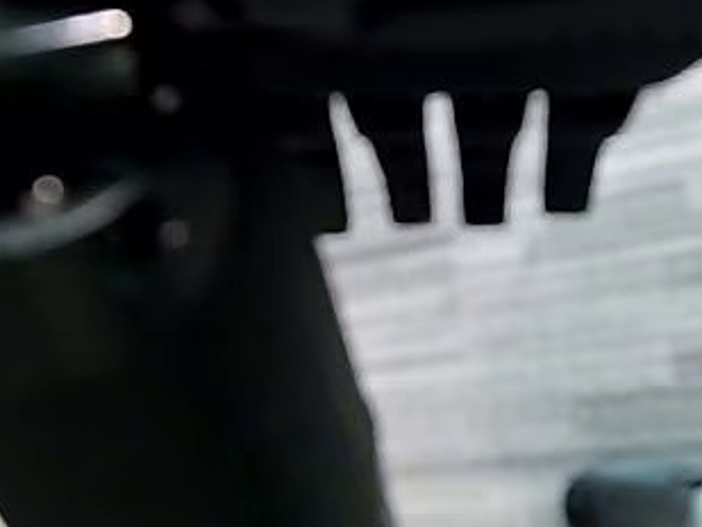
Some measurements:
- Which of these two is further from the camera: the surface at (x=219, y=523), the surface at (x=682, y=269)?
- The surface at (x=682, y=269).
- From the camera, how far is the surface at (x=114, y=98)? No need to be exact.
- 2 inches.
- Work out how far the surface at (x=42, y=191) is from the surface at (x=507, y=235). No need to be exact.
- I'd say 23 inches.
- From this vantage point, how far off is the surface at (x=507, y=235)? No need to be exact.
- Around 24 inches.
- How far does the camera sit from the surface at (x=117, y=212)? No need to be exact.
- Looks like 2 inches.
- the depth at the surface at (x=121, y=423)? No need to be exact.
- Close to 2 inches.
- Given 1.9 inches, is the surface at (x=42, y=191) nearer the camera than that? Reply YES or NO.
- NO
